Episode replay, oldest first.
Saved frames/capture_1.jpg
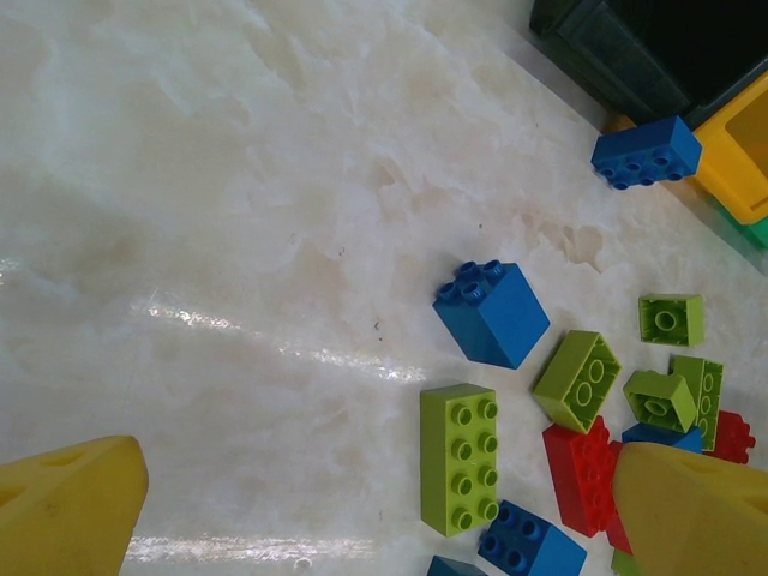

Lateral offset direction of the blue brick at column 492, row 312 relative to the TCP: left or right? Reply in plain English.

Right, I think.

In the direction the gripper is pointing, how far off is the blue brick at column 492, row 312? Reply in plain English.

Estimated 114 mm.

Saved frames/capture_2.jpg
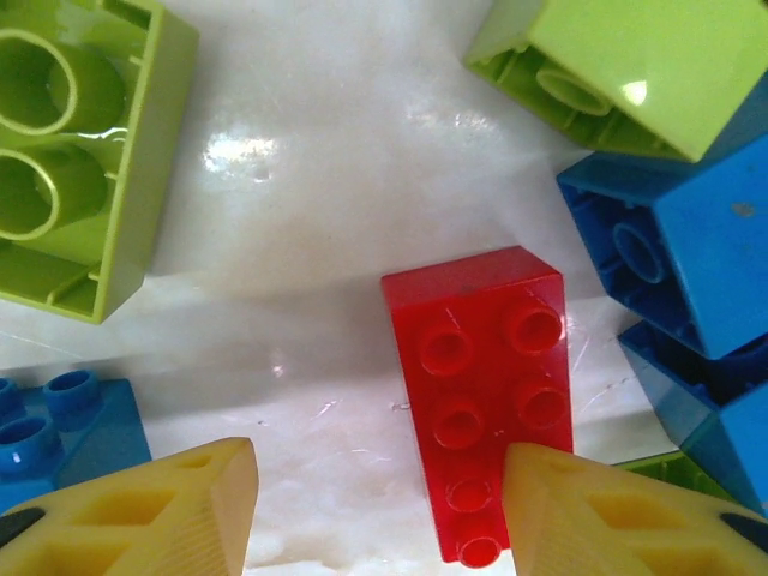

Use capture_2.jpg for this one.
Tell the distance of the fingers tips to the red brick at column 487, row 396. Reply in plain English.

Distance is 25 mm.

